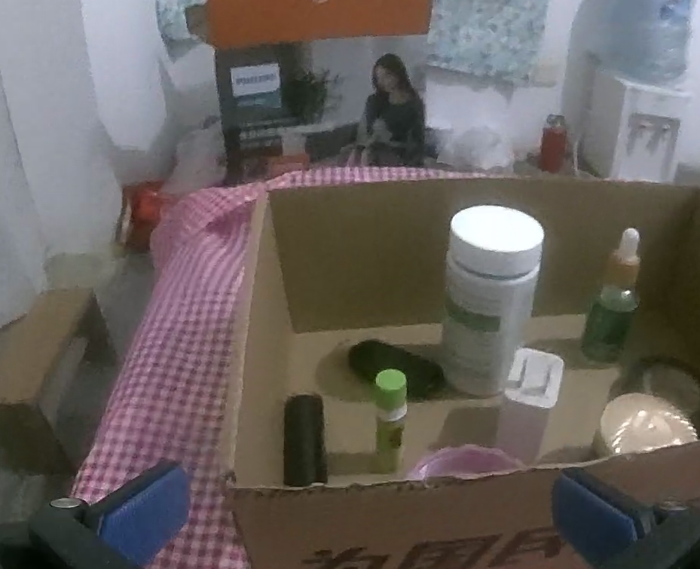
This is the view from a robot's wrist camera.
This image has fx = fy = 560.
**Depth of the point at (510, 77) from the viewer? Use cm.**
169.7

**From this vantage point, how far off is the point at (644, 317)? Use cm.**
40.1

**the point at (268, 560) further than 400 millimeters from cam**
No

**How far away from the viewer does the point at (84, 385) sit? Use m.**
0.984

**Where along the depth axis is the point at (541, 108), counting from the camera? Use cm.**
174.7

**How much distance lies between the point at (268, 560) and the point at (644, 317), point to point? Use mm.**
342

